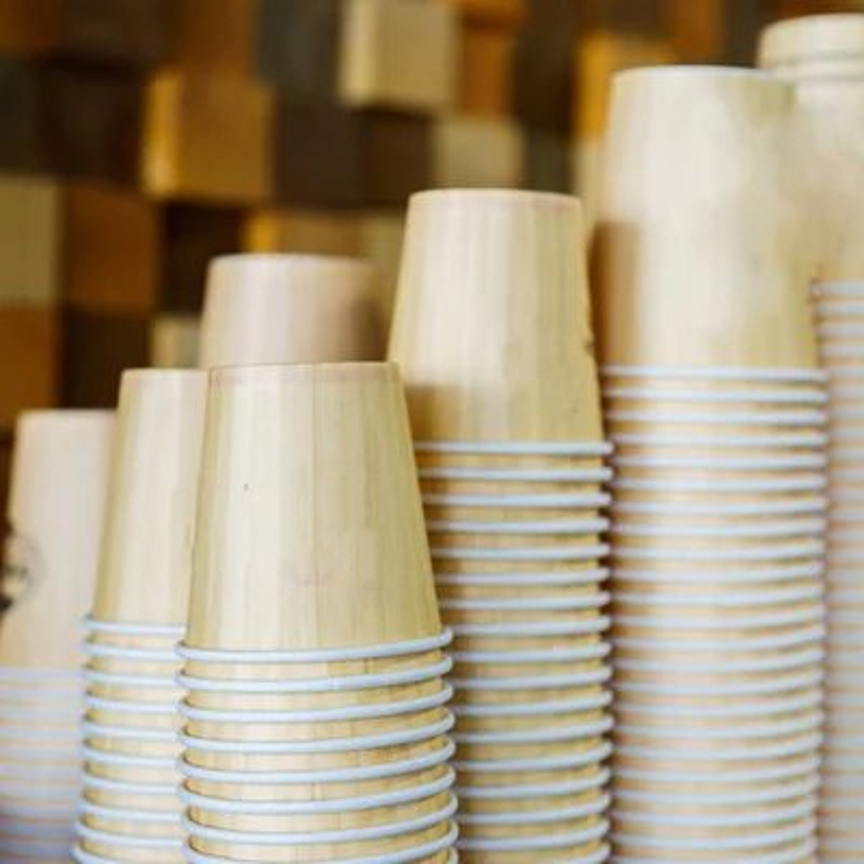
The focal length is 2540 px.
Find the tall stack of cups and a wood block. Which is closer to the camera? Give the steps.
Tall stack of cups: at (713, 469), depth ≈ 116.5 cm
Wood block: at (208, 139), depth ≈ 133.0 cm
Depths: 116.5 < 133.0
Answer: tall stack of cups
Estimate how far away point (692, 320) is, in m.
1.167
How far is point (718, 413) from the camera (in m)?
1.166
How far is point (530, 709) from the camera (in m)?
1.112
